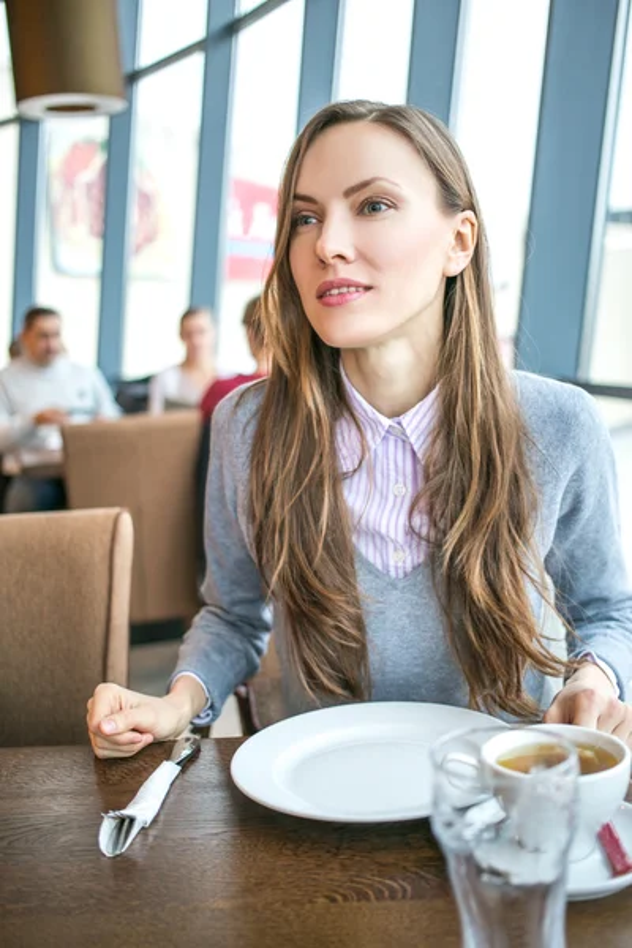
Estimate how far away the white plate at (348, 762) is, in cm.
98.7
